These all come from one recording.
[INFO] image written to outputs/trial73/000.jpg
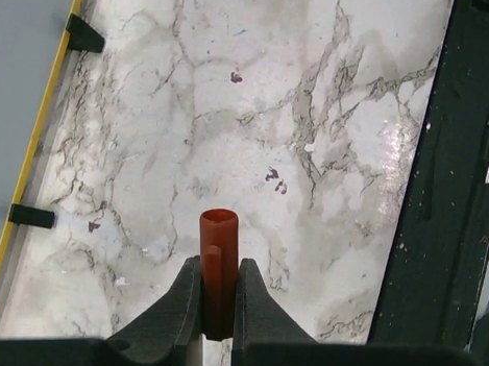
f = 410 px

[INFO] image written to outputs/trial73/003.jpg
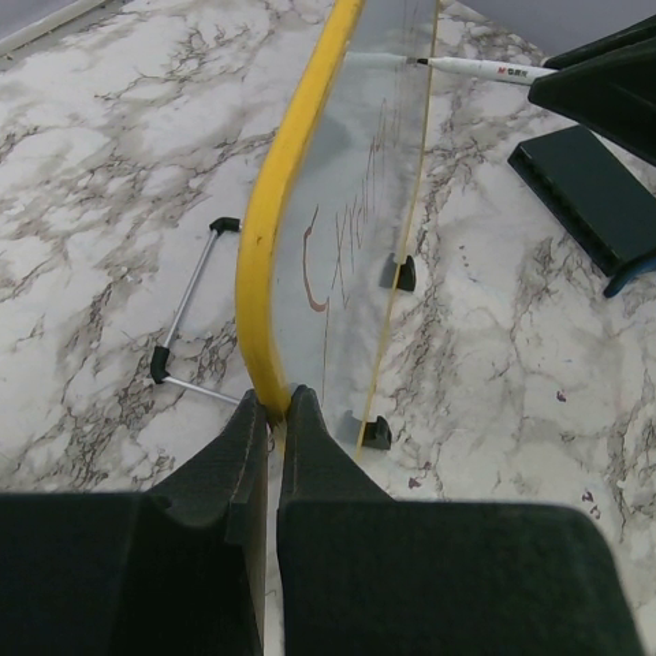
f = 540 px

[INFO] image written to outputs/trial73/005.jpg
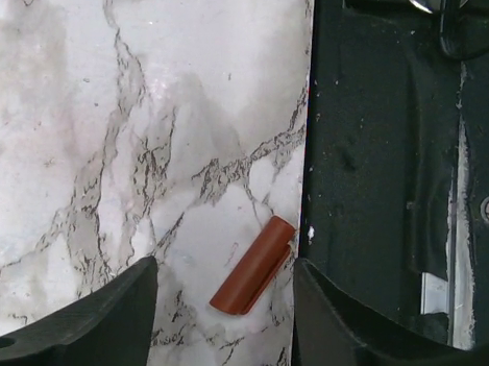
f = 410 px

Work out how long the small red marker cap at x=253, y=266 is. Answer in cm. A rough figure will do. 4 centimetres
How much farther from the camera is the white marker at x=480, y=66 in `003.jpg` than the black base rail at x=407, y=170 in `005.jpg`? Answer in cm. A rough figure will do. 12 centimetres
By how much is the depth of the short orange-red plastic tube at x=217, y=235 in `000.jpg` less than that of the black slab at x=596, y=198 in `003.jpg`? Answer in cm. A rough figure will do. 41 centimetres
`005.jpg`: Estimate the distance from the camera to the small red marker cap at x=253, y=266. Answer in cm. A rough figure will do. 16 centimetres
